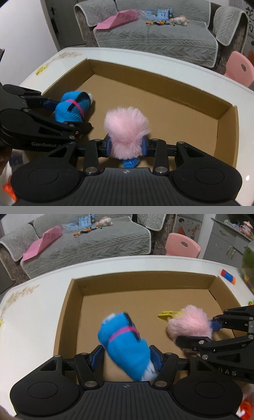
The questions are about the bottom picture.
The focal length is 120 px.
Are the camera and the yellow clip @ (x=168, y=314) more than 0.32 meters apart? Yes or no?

no

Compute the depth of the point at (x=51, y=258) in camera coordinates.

The point at (x=51, y=258) lies at roughly 0.719 meters from the camera.

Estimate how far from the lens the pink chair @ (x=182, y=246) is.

The distance from the camera to the pink chair @ (x=182, y=246) is 0.566 meters.

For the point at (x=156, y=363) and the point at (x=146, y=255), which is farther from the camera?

Depth comparison of the point at (x=156, y=363) and the point at (x=146, y=255): the farther is the point at (x=146, y=255).

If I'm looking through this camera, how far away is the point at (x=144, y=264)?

From the lens, the point at (x=144, y=264) is about 0.298 meters away.

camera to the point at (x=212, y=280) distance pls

The image puts the point at (x=212, y=280) at a depth of 0.222 meters.

